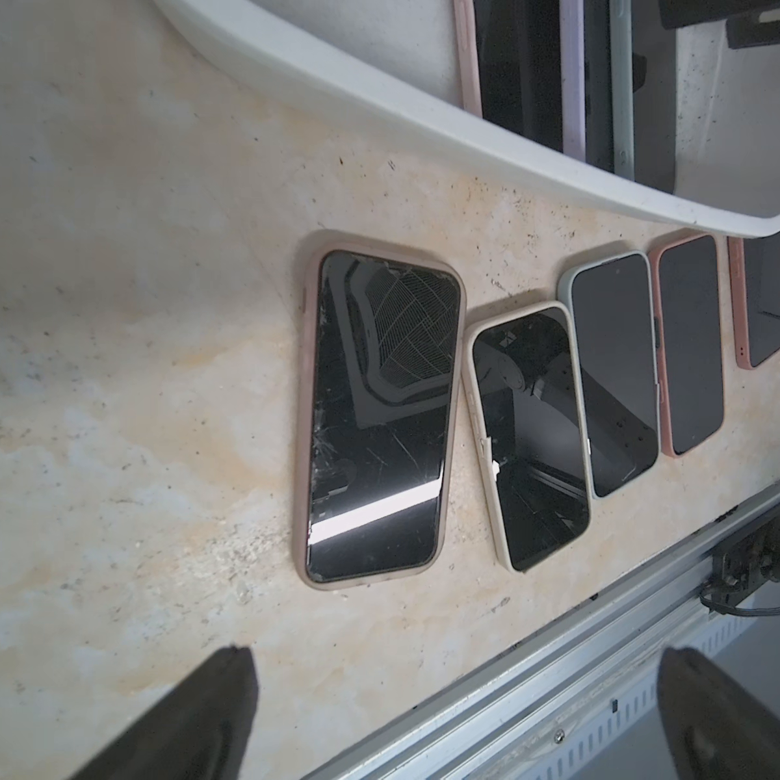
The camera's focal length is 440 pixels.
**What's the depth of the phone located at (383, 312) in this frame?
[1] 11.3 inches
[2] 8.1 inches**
[2]

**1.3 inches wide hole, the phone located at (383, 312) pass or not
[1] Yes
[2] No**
[2]

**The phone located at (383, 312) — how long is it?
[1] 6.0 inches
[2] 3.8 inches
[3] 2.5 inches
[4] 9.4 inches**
[1]

